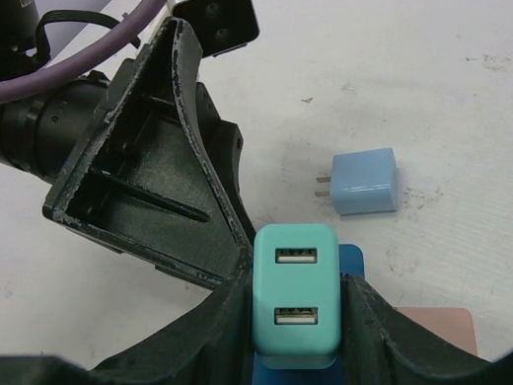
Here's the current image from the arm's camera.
**If the light blue plug at 364,174 and the teal plug at 297,320 were lined up directly in front of the lens without changing how far each is from it, which would stay fully visible, the teal plug at 297,320 or the light blue plug at 364,174?
A. the light blue plug B. the teal plug**
B.

**If a radar at the camera scanned the scene, which of the teal plug at 297,320 or the light blue plug at 364,174 would give the longer echo delay?
A. the light blue plug B. the teal plug**
A.

